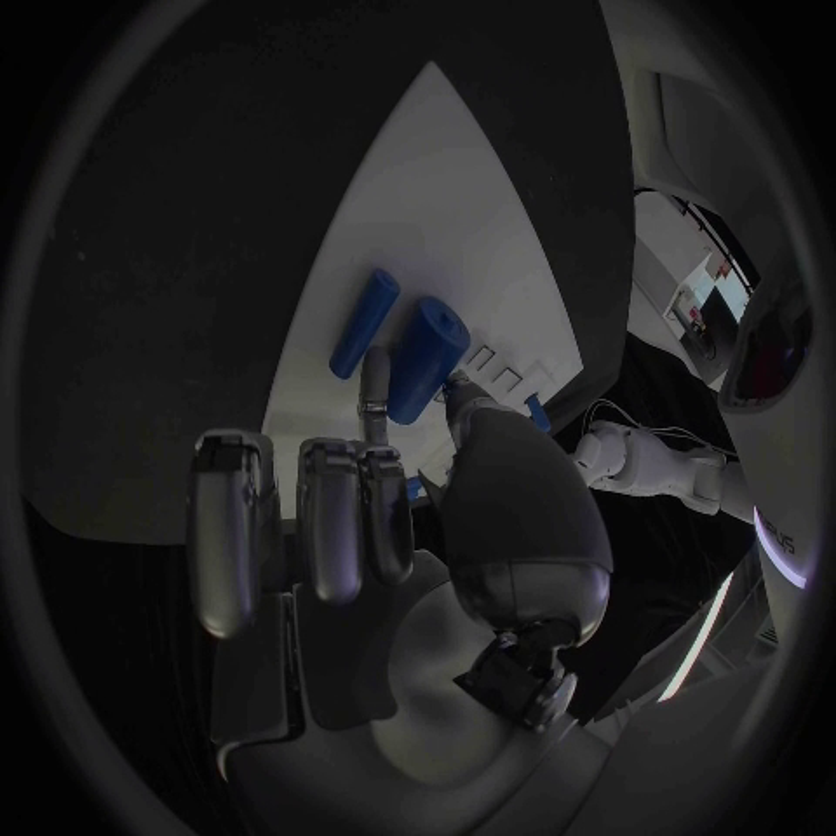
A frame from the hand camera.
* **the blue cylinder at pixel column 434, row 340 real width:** 29 millimeters
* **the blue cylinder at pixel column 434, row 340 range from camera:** 111 millimeters
